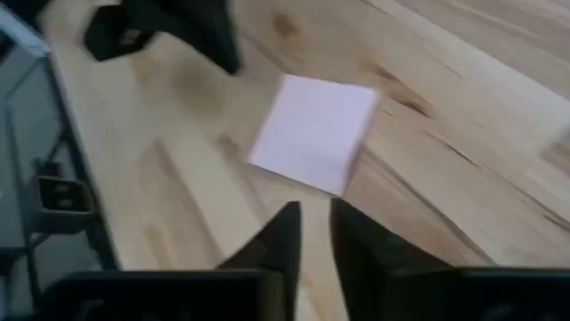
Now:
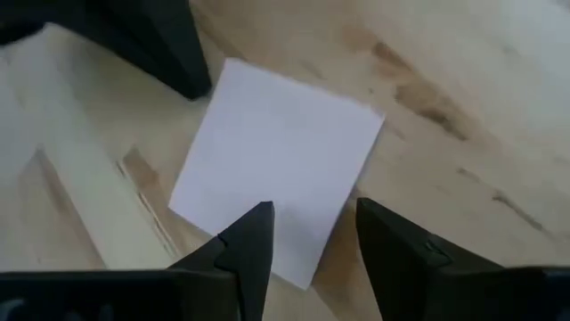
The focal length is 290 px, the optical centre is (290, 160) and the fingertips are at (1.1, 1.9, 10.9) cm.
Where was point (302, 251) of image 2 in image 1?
[329, 175]
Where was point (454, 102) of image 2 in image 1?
[419, 95]
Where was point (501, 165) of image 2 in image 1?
[449, 129]
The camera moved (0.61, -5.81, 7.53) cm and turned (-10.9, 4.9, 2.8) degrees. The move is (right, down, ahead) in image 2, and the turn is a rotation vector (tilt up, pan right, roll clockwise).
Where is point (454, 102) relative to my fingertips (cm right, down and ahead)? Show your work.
In image 1: (419, 95)
Lens distortion: small
With the camera's turn undone = (419, 95) rotated by (10.9, -4.9, -2.8) degrees = (393, 31)
Shift in y = 31 - 102 = -71 px
Pixels from centre = 31 - 160 = -129 px
Depth = (focal length · move down - pixels from centre · move ahead) / shift = (290 · (-5.81) - (-129) · 7.53) / (-71) = (-1684.9 - (-971.37)) / (-71) = -713.53 / (-71) = 10.0 cm
Right of the camera = (x - centre x) · depth / focal length = (454 - 290) · 10.0 / 290 = 5.7 cm
Down from the camera = (y - centre y) · depth / focal length = (102 - 160) · 10.0 / 290 = -2.0 cm
Offset = (right, down, depth) - fingertips = (5.7, -2.0, 10.0) - (1.1, 1.9, 10.9) = (4.6, -3.9, -0.9) cm
Would closing now pinch that exact spot? no
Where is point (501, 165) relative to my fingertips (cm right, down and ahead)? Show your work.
In image 1: (449, 129)
Lens distortion: small
With the camera's turn undone = (449, 129) rotated by (10.9, -4.9, -2.8) degrees = (421, 67)
Shift in y = 67 - 165 = -98 px
Pixels from centre = 67 - 160 = -93 px
Depth = (focal length · move down - pixels from centre · move ahead) / shift = (290 · (-5.81) - (-93) · 7.53) / (-98) = (-1684.9 - (-700.29)) / (-98) = -984.61 / (-98) = 10.0 cm
Right of the camera = (x - centre x) · depth / focal length = (501 - 290) · 10.0 / 290 = 7.3 cm
Down from the camera = (y - centre y) · depth / focal length = (165 - 160) · 10.0 / 290 = 0.2 cm
Offset = (right, down, depth) - fingertips = (7.3, 0.2, 10.0) - (1.1, 1.9, 10.9) = (6.2, -1.7, -0.9) cm
Would closing now pinch that exact spot? no
